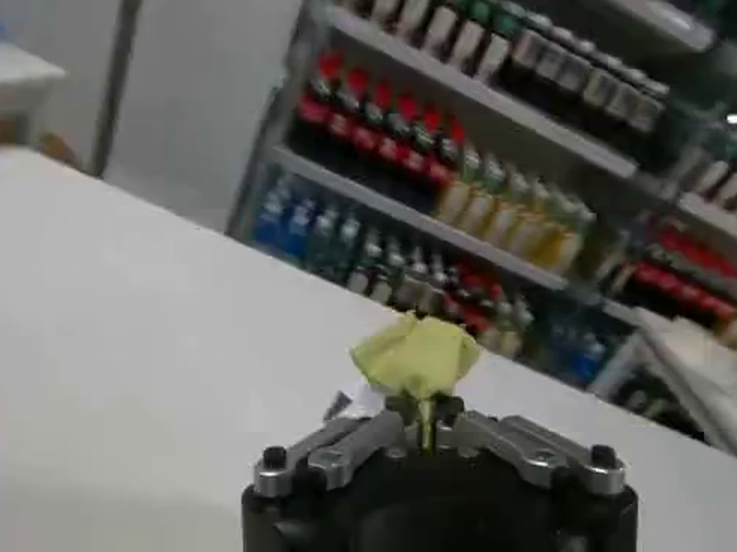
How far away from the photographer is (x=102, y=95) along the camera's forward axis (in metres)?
1.84

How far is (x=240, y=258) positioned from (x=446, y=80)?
2.707 feet

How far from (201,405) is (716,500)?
2.088 feet

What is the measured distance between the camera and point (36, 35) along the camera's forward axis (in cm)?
177.8

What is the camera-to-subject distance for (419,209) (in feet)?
4.40

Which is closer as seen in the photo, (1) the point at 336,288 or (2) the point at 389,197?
(1) the point at 336,288

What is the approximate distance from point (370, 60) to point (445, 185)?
46.0cm

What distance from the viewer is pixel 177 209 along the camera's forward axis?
6.657 ft

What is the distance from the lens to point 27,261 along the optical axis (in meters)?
0.46

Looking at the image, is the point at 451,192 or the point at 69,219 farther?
the point at 451,192

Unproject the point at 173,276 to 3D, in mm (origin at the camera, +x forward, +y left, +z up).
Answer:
(533, 205, -1)

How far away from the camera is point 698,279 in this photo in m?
1.42

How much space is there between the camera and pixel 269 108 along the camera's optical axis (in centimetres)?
116.5

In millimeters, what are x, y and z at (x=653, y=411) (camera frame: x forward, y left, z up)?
(1544, -924, -440)

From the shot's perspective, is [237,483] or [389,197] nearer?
[237,483]

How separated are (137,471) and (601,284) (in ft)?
4.09

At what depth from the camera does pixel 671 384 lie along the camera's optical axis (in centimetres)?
107.9

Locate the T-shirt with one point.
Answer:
(418, 357)
